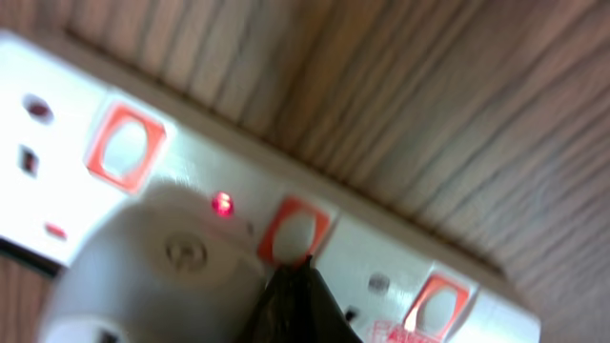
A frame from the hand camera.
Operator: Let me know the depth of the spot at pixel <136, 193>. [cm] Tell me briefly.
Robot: The camera is separated from the spot at pixel <136, 193> by 8.9 cm.
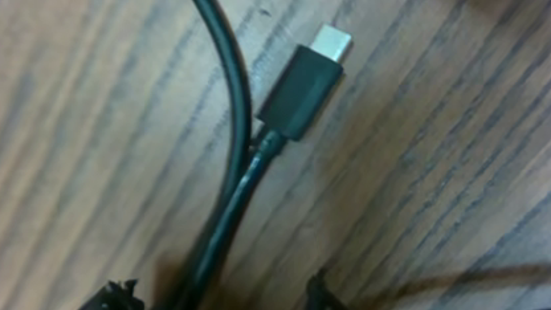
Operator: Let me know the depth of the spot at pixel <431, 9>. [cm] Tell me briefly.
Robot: The camera is separated from the spot at pixel <431, 9> by 10.2 cm.
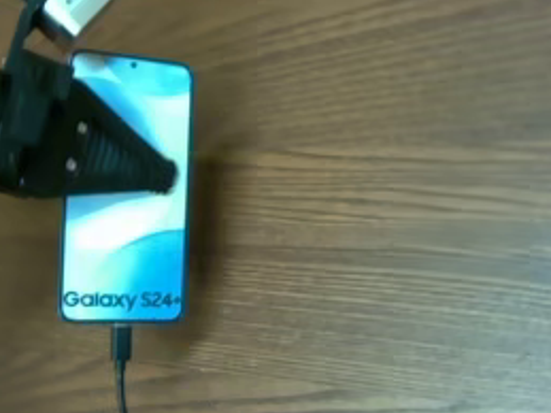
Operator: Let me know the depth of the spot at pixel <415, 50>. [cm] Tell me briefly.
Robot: The camera is separated from the spot at pixel <415, 50> by 49.0 cm.
